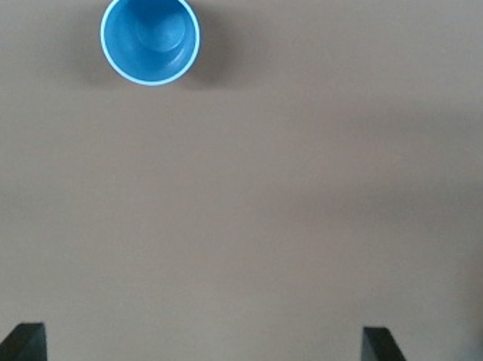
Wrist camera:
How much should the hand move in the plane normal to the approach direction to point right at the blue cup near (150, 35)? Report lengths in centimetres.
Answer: 7.8 to the left / 12.4 up
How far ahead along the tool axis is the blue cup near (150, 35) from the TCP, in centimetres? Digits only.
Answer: 38.1
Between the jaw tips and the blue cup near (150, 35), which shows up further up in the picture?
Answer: the blue cup near (150, 35)
